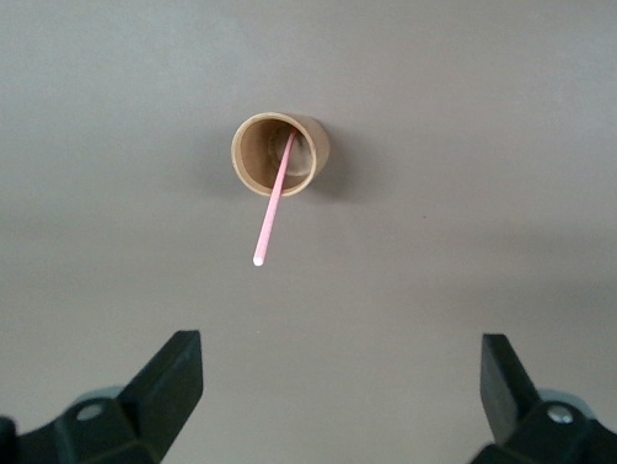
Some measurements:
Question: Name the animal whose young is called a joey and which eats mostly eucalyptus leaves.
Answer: koala

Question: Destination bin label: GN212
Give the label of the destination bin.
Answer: The destination bin label is GN212.

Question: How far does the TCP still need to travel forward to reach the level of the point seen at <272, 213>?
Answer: 26.9 cm

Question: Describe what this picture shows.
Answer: A thin pink stick leans out of a tan, round, open cup on a plain grey surface, with two black gripper fingers at the bottom corners.

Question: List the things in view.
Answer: tan cup, pink stick, black gripper fingers

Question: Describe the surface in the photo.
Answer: It is a plain, smooth grey surface.

